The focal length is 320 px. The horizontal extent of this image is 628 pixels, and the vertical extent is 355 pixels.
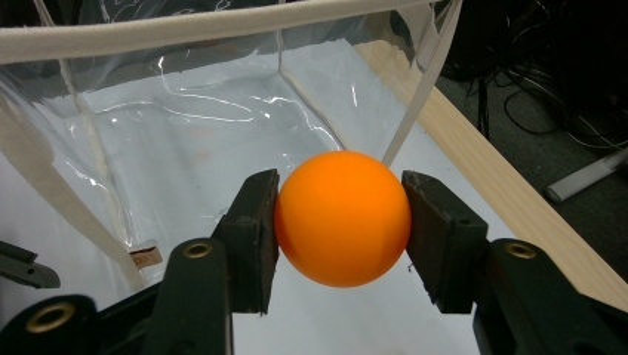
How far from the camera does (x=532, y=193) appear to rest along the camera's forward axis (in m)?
0.402

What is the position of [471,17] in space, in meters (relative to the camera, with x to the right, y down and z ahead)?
(0.651, -0.659, 1.314)

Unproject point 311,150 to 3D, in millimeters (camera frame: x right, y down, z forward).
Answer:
(-2, -30, 361)

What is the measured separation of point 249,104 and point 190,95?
6.9 cm

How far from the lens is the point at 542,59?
159.1cm

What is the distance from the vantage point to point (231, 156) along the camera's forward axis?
0.342m

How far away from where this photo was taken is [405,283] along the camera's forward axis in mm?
295

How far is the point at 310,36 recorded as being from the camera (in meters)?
0.461

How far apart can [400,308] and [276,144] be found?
0.680 feet

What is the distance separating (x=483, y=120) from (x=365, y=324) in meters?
1.349

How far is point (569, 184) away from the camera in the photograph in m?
1.202

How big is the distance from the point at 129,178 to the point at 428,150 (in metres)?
0.329

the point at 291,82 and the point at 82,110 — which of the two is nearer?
the point at 82,110

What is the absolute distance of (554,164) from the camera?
4.231 ft

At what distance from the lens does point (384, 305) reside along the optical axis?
0.925 ft

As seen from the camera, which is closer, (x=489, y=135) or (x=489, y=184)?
(x=489, y=184)

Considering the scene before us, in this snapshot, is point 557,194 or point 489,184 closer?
point 489,184

